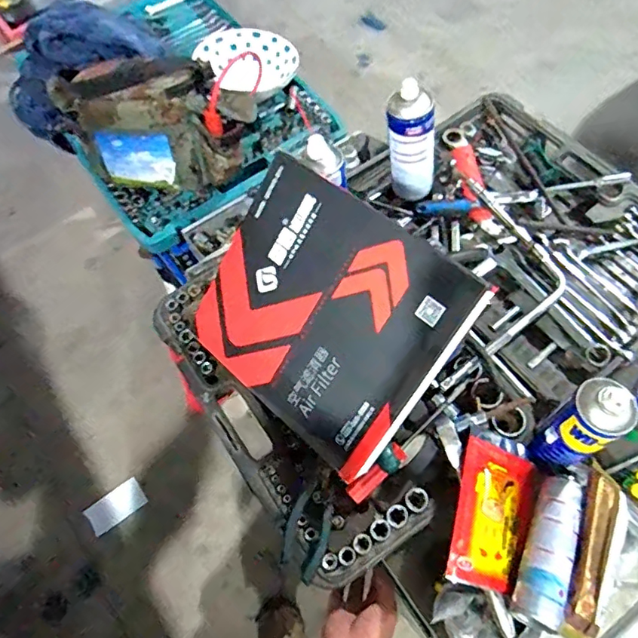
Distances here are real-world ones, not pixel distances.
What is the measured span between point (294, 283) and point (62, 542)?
4.376 feet

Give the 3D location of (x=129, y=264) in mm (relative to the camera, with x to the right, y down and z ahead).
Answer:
(-615, -176, 1672)

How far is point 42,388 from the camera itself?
1.647m

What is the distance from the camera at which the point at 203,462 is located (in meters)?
1.477

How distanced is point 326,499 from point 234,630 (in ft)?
2.973

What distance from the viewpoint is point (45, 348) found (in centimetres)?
169.7

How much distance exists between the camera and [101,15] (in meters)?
1.035

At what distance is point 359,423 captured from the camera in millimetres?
544

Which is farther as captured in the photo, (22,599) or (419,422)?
(22,599)

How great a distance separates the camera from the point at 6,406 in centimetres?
163.9

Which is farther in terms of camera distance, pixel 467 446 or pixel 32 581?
pixel 32 581

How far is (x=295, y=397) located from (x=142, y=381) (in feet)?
4.055

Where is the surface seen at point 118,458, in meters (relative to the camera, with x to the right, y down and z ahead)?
(-0.634, 0.444, 1.600)

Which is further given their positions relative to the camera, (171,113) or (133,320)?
(133,320)

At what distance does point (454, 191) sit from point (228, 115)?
0.375m

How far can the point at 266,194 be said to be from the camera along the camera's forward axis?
1.992 ft

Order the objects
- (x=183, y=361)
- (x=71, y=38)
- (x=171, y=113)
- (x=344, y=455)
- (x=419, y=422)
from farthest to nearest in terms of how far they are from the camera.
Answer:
(x=71, y=38) → (x=171, y=113) → (x=183, y=361) → (x=419, y=422) → (x=344, y=455)

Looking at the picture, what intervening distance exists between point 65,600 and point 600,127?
2.623m

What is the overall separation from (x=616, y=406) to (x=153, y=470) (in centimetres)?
132.7

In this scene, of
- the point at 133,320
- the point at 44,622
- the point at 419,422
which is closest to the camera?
the point at 419,422

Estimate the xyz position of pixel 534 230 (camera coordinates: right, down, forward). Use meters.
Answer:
(0.319, -0.131, 0.745)

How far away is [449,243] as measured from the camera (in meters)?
0.756

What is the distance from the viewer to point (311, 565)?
1.853ft
